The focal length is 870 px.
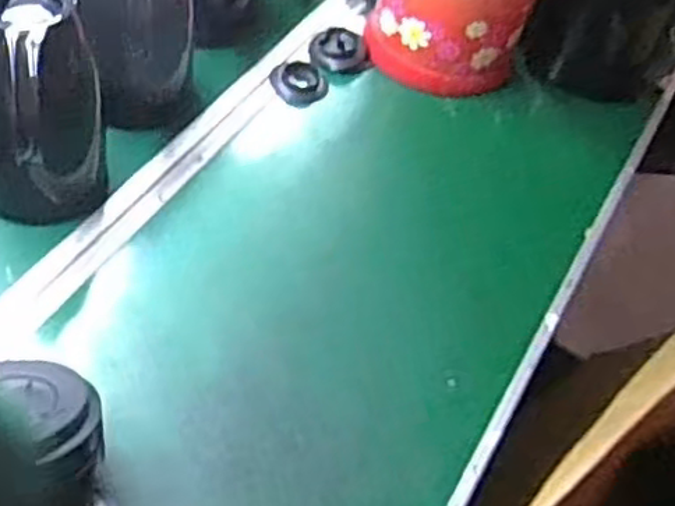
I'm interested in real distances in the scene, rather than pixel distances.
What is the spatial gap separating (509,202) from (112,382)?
1.481 feet

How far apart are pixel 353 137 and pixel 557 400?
0.503m

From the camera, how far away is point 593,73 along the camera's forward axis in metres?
0.988

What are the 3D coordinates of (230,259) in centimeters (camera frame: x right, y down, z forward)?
(-9.2, 0.6, 74.4)

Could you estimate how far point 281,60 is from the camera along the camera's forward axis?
921 mm

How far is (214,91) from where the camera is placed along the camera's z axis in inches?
34.10

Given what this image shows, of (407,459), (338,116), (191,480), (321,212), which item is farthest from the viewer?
(338,116)

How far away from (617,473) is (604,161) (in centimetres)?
37.0

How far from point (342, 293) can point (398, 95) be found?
11.54 inches

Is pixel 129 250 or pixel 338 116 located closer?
pixel 129 250

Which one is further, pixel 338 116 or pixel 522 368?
pixel 338 116

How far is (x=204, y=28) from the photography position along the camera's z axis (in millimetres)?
873

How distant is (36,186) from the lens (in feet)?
2.325

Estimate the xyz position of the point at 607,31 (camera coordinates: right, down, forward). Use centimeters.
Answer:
(26.9, -23.1, 95.9)

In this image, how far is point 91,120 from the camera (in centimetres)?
70.0

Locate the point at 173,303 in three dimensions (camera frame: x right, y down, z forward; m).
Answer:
(-0.133, 0.041, 0.702)

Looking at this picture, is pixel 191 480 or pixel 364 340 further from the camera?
pixel 364 340

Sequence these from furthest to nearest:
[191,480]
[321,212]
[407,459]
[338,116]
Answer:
[338,116]
[321,212]
[407,459]
[191,480]

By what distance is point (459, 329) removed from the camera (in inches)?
29.94

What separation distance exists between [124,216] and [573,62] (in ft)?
1.719

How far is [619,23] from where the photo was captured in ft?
3.114

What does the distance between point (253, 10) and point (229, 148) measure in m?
0.189

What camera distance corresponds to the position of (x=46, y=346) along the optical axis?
0.670m
